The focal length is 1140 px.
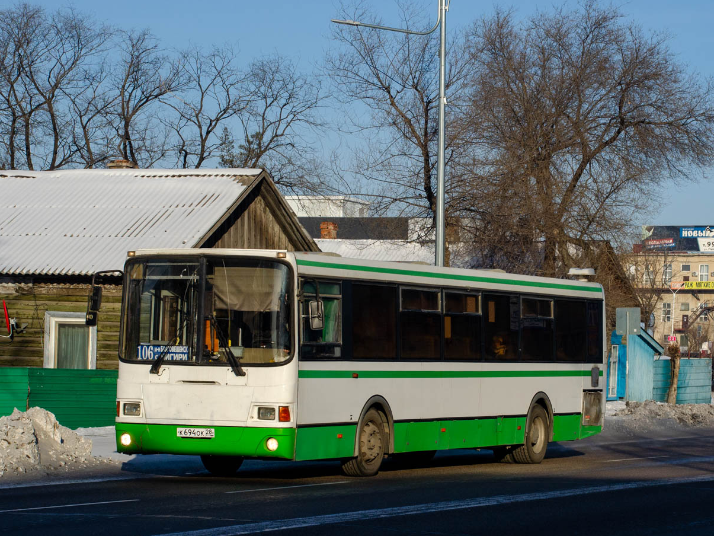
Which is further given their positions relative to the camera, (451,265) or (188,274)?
(451,265)

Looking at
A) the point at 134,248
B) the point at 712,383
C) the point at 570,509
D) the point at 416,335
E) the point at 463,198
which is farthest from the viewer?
the point at 712,383

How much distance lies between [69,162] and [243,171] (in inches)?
1116

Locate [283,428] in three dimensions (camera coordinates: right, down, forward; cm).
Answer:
(-83, 180, 1283)

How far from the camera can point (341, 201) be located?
3674 centimetres

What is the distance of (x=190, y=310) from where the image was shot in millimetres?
13332

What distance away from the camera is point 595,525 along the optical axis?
10378mm

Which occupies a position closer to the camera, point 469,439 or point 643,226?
point 469,439

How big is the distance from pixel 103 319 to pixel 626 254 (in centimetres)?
1895

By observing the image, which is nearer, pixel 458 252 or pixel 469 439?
pixel 469 439

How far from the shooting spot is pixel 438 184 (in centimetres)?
2362

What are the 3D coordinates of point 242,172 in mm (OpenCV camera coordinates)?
(-2892, -2393, 28651)

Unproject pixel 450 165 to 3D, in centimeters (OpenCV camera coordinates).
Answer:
(274, -299, 3337)

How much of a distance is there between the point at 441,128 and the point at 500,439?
844cm

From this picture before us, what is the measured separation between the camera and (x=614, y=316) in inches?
1563

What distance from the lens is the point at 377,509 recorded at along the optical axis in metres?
11.0

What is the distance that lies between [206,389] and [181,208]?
14.0 metres

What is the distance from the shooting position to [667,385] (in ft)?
117

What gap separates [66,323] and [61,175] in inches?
246

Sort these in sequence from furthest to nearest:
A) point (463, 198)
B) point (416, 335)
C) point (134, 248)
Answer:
point (463, 198)
point (134, 248)
point (416, 335)

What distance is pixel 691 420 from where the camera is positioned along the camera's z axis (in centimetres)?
3035

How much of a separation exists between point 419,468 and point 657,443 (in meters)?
8.33

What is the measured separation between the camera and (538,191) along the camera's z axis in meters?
35.1
